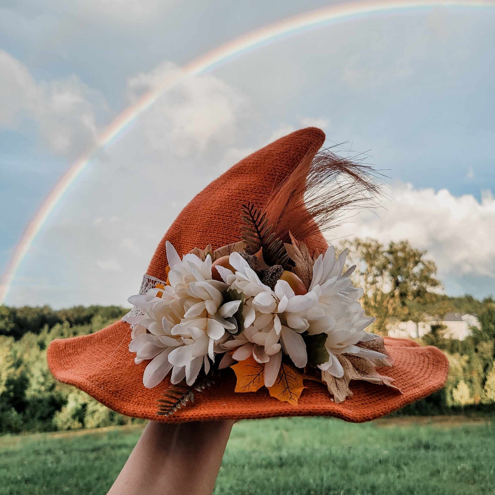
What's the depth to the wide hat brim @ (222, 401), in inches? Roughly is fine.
24
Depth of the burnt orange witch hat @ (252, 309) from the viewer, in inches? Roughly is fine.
23
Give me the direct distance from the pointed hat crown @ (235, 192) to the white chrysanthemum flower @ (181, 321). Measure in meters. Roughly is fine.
0.19
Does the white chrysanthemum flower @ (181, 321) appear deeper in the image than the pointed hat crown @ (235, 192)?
no
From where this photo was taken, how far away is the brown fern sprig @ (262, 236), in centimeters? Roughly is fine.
63
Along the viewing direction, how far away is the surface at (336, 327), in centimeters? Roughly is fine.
59
